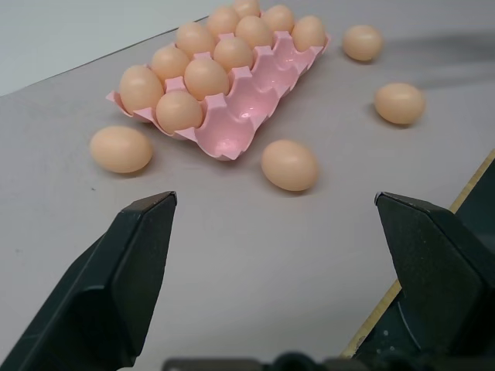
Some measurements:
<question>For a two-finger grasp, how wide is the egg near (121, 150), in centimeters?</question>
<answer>It's about 4.5 centimeters across.</answer>
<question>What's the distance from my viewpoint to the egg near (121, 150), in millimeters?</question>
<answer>That's 231 millimeters.</answer>
